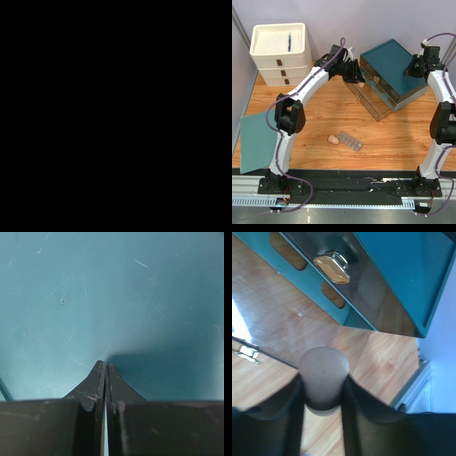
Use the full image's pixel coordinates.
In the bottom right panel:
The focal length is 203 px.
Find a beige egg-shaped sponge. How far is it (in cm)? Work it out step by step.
Pixel: (323, 374)
Edge pixels: (311, 412), (329, 347)
Size in pixels = √((329 − 311)² + (412 − 347)²) = 67 px
Actual size ≈ 4.2 cm
Depth = focal length × actual size ÷ size in pixels = 203 × 4.2 ÷ 67 = 12.7 cm
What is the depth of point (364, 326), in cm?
34.6
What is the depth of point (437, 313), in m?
0.61
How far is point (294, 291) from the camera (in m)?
0.31
